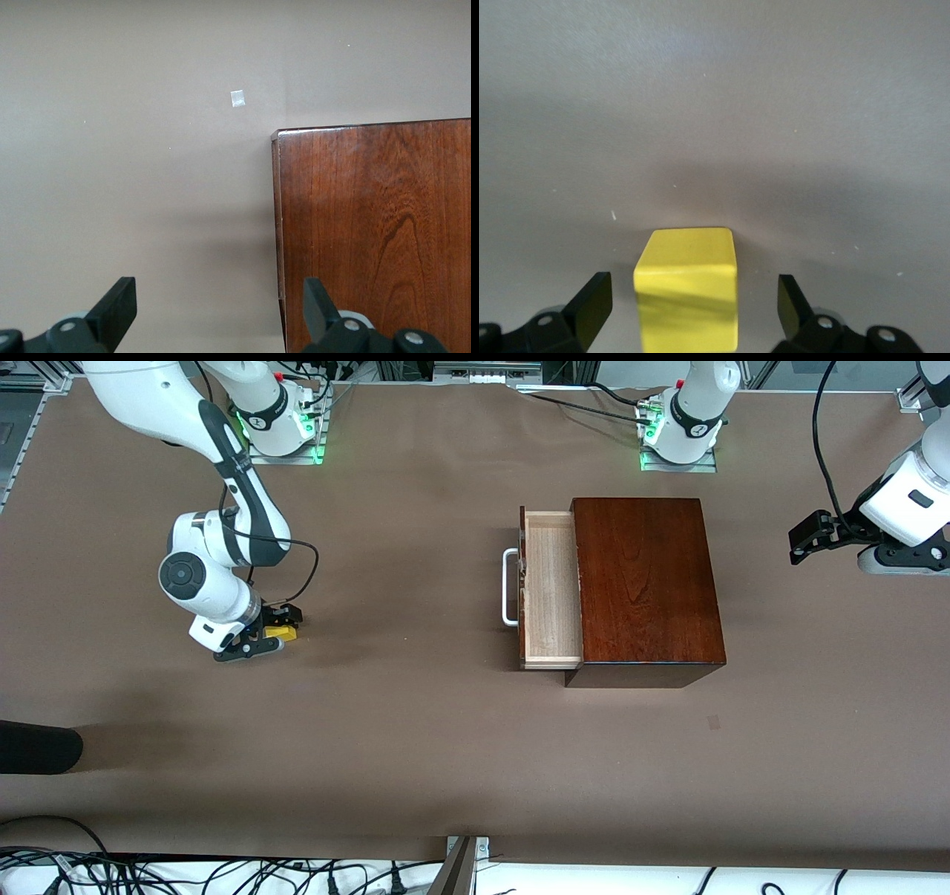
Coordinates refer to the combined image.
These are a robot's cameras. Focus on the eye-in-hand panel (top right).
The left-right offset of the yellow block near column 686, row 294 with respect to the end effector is 3 millimeters to the left.
